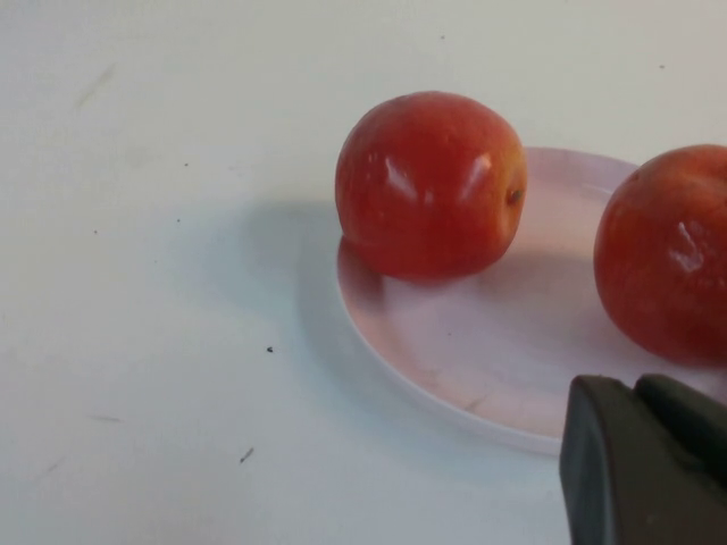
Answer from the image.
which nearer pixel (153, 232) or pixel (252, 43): Pixel (153, 232).
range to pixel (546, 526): 22.1 cm.
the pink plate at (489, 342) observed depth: 27.8 cm.
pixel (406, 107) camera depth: 25.7 cm.
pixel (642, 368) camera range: 26.7 cm.
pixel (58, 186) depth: 36.6 cm.
